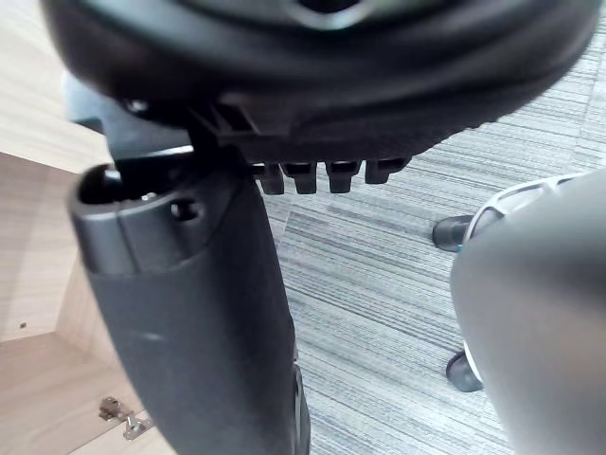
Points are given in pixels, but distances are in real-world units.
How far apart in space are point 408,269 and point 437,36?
568mm

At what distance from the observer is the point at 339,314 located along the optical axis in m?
0.600

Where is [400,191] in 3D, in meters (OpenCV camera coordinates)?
(0.185, -0.082, 0.583)

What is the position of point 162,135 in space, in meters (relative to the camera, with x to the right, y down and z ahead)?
(-0.026, -0.017, 0.051)

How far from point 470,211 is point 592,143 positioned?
23.2cm

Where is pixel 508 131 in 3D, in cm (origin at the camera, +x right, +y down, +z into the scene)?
(37.3, -18.7, 53.5)

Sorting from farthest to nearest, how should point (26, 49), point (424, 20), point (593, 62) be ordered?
point (593, 62) → point (26, 49) → point (424, 20)

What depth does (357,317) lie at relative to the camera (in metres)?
0.591

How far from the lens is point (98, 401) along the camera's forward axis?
0.530 m

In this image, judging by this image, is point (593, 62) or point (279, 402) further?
point (593, 62)

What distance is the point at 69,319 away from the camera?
665 millimetres

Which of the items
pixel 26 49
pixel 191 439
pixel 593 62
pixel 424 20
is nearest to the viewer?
pixel 424 20

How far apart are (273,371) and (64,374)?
0.721 meters

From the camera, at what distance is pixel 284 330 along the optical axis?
0.078 m

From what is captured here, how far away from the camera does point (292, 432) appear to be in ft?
0.273

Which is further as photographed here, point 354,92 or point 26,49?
point 26,49

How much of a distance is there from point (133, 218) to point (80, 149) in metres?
0.334

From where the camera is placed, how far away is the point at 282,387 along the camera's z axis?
0.075 metres

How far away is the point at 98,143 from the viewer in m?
0.311

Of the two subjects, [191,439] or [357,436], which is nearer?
[191,439]

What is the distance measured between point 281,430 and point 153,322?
0.048 meters

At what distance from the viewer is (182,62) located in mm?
43
